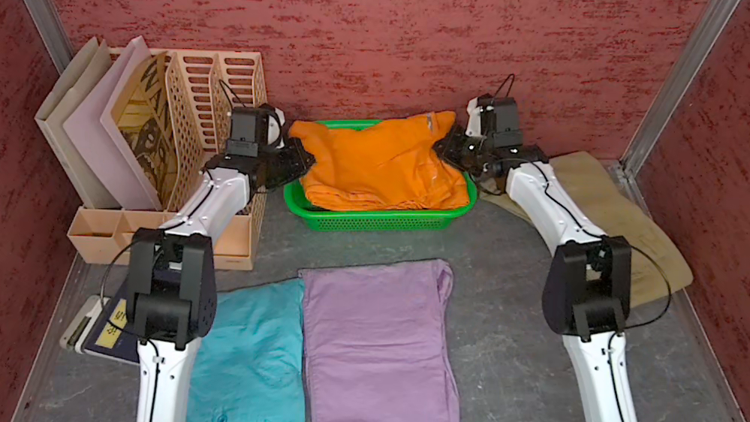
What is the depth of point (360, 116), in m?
1.177
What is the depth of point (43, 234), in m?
1.002
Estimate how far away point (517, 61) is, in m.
1.066
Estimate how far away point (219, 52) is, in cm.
104.2
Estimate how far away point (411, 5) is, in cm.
96.8
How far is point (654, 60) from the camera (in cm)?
106.9
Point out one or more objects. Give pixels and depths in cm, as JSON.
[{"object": "brown patterned book", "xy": [141, 118], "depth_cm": 99.8}, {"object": "lilac folder", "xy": [122, 183], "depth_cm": 97.5}, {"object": "grey folder", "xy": [51, 119], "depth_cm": 86.5}]
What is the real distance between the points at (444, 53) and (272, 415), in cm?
72.2
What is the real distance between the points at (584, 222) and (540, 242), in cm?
37.6
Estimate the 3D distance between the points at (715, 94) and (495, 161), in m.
0.492
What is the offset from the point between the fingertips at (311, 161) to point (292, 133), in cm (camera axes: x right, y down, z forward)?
-4.1, -6.1, 4.2
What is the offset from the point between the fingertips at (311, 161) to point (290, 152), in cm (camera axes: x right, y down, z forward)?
-3.0, -0.7, -10.1
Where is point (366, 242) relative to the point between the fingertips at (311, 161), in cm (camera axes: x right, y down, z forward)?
11.0, 16.2, 2.3
